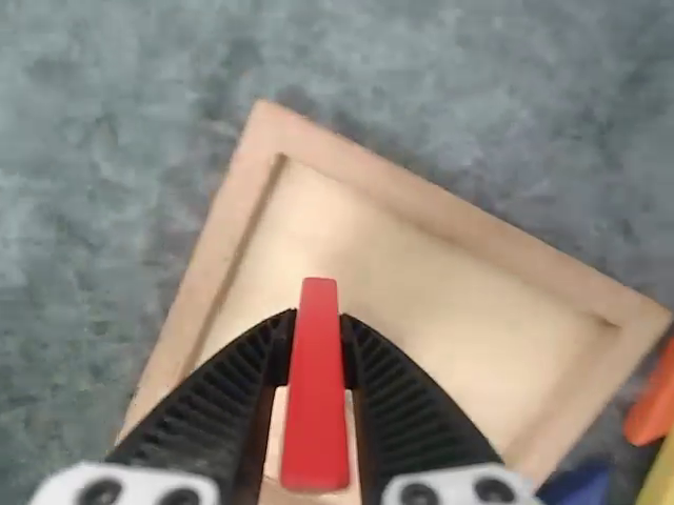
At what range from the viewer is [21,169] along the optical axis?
13.7cm

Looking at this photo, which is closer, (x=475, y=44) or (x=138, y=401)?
(x=475, y=44)

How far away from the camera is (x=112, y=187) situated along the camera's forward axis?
0.14m

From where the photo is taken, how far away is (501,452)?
0.16 meters

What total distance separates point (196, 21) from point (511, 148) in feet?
0.29

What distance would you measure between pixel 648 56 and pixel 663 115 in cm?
1.6

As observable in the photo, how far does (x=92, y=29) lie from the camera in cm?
12.3

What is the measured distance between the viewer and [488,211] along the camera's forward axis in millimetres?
133

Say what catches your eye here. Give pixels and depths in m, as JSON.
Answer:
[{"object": "tray", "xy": [442, 305], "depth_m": 0.140}]

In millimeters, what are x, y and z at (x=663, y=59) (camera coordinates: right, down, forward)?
(84, -47, 121)

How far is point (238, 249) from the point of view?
134 mm

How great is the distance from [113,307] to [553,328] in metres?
0.13

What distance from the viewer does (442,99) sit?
0.13 metres

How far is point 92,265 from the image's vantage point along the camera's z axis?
0.14 metres

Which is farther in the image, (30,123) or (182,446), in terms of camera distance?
(30,123)

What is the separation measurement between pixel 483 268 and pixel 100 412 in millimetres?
131

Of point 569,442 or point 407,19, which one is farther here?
point 569,442

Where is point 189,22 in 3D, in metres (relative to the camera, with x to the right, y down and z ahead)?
(-0.036, -0.057, 0.122)
